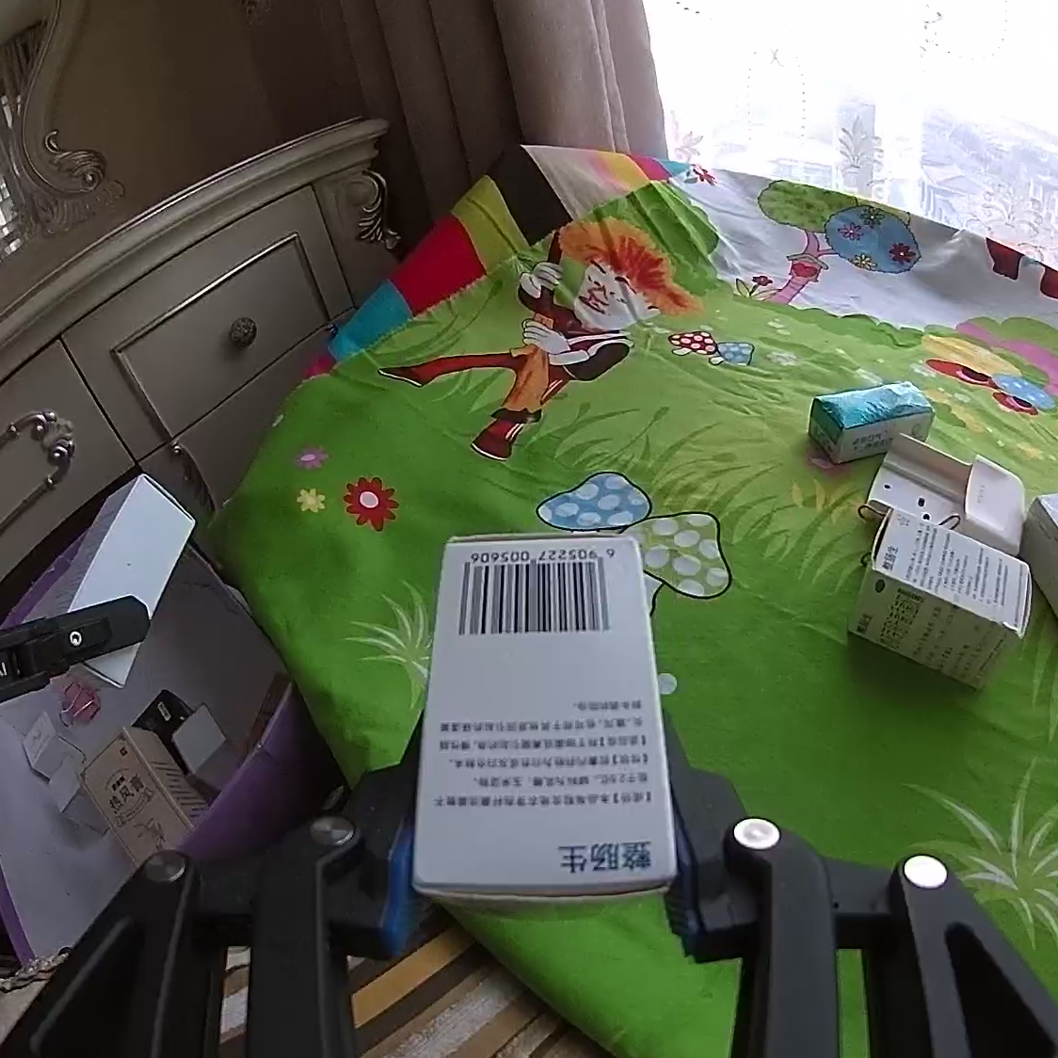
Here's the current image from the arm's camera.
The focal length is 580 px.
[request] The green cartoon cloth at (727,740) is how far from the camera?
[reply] 19.7 cm
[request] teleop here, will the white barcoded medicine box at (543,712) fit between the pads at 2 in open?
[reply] yes
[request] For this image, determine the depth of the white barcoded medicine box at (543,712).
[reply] 9.0 cm
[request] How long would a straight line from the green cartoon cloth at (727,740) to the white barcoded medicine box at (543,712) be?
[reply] 13.2 cm
